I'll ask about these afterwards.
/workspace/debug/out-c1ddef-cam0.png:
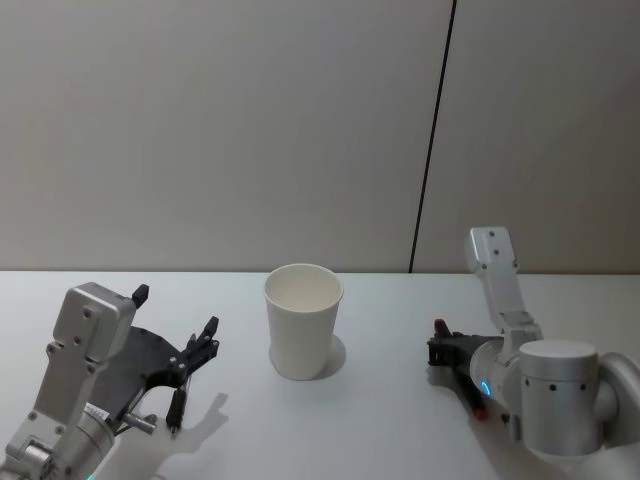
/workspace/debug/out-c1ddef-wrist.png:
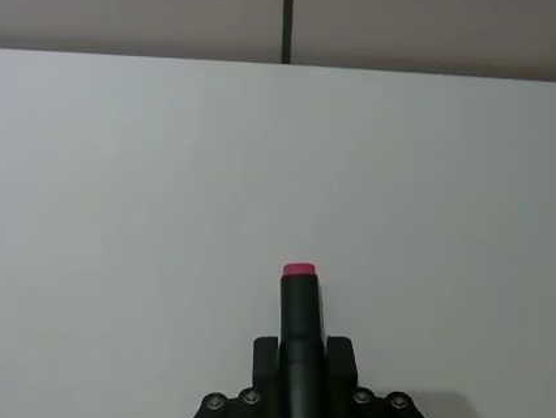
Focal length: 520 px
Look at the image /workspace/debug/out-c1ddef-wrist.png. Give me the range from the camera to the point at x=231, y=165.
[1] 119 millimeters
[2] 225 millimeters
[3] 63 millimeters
2
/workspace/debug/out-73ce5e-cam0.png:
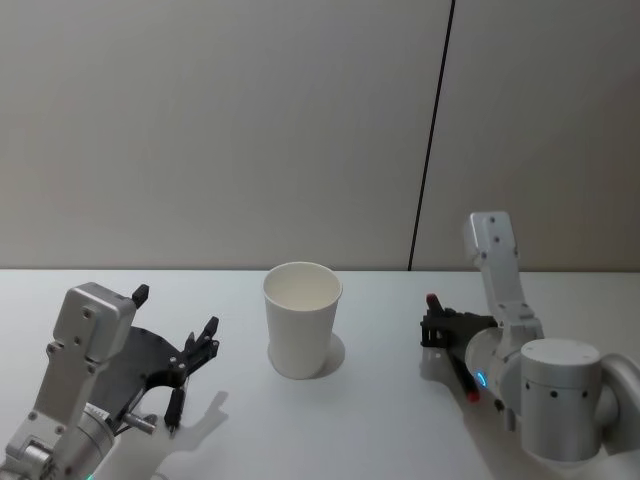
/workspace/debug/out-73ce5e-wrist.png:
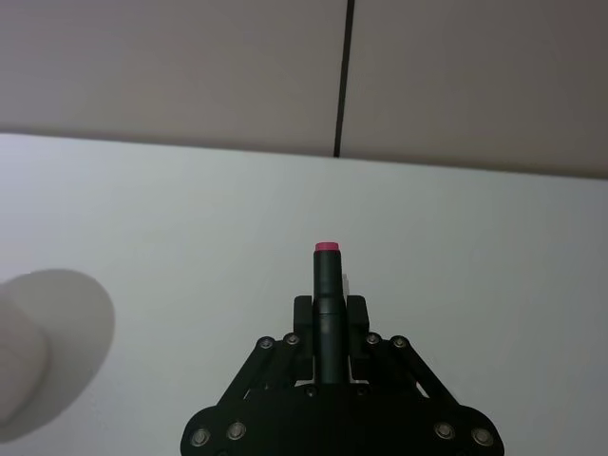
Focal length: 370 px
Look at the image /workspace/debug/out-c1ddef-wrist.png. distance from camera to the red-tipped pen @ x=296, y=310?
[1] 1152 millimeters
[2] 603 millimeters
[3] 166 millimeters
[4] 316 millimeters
3
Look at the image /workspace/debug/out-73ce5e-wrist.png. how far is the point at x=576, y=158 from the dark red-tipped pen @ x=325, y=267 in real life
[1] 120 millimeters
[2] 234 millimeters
2
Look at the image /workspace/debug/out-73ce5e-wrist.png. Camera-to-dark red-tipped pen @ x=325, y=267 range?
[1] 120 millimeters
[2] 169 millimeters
2
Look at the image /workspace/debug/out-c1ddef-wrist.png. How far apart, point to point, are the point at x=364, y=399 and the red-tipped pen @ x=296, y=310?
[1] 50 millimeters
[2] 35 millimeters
2
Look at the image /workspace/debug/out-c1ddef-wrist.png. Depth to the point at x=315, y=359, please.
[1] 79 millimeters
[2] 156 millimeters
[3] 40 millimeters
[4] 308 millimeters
2
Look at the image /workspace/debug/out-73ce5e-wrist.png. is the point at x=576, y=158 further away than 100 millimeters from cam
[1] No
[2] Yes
2
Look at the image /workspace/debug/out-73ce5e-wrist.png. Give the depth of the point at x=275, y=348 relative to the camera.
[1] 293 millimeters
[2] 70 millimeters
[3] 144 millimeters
3
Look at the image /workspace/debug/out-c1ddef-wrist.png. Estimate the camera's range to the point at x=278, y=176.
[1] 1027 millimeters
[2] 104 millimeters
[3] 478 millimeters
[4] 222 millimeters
4
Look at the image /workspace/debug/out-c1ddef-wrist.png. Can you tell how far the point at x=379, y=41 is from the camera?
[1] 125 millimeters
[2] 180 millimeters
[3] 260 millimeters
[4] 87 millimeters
3
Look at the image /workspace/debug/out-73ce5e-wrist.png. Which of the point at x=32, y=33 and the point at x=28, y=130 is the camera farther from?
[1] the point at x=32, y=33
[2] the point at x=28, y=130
2
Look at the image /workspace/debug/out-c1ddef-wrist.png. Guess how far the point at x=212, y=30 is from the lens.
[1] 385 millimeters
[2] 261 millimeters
2
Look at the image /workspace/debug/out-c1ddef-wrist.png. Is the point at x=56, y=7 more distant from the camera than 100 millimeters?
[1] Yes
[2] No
1
